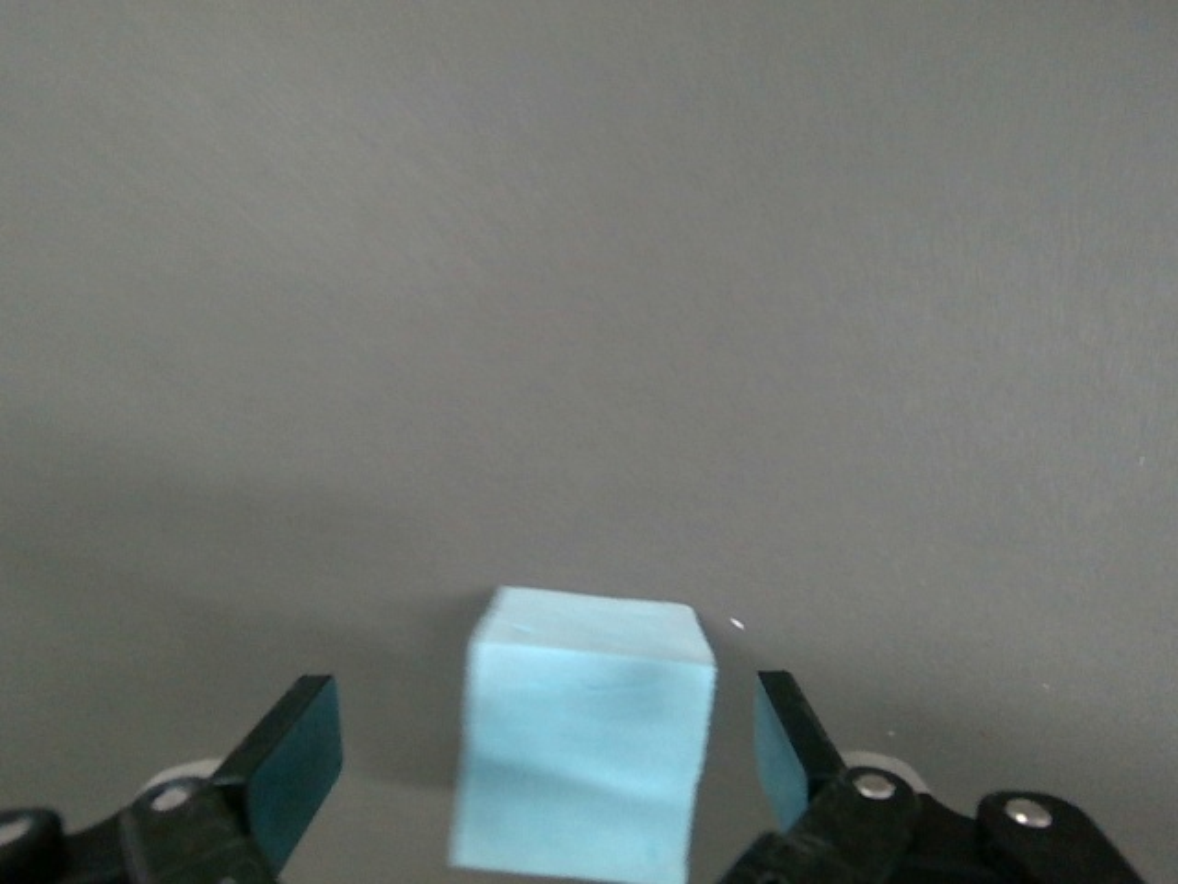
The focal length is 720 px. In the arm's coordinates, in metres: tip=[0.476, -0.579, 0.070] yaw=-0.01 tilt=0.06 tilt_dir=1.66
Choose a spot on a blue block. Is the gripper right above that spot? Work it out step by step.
Blue block: at (584, 737)
Spot straight below the gripper: (555, 688)
Offset right in the image ≈ 0.007 m
Offset up in the image ≈ -0.014 m
Image right, in the arm's axes = (cos(yaw), sin(yaw)) = (cos(-0.01), sin(-0.01)) = (1.000, -0.010)
Image up, in the arm's axes = (-sin(yaw), cos(yaw)) = (0.010, 1.000)
Move = offset right × image right + offset up × image up = 0.007 × (1.000, -0.010) + (-0.014) × (0.010, 1.000) = (0.007, -0.014) m
Target = tip + move = (0.476, -0.579) + (0.007, -0.014) = (0.483, -0.593) m
Length of the move = √(0.007² + (-0.014)²) = 0.016 m
Lined up (within 0.02 m)? 0.016 < 0.02, so yes
